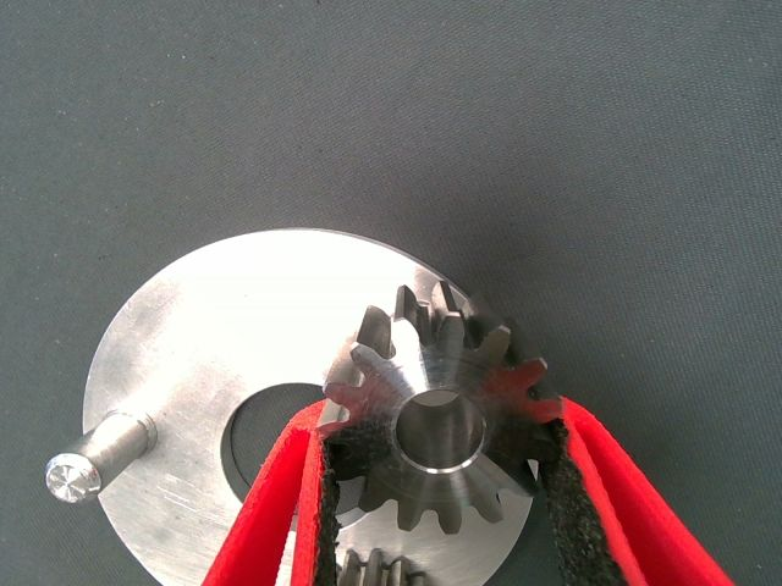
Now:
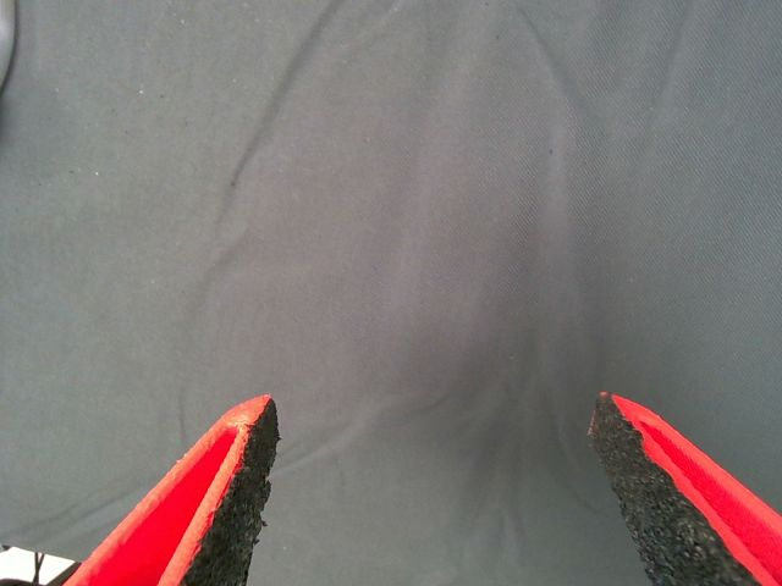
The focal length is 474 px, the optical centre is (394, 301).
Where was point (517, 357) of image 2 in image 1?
out of view
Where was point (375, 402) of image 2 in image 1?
out of view
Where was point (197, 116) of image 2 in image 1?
out of view
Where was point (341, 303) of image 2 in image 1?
out of view
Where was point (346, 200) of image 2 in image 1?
out of view
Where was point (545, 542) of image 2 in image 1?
out of view
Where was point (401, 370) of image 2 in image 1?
out of view
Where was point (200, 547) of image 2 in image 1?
on the gripper
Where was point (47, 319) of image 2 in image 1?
out of view
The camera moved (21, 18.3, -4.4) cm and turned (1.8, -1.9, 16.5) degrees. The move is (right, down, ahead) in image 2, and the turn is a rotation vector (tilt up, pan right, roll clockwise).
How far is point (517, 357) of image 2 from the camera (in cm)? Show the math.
In image 1: out of view, so can't triangulate
Depth ≈ 21.2 cm
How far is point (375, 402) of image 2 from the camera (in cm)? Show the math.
In image 1: out of view, so can't triangulate
Depth ≈ 22.0 cm
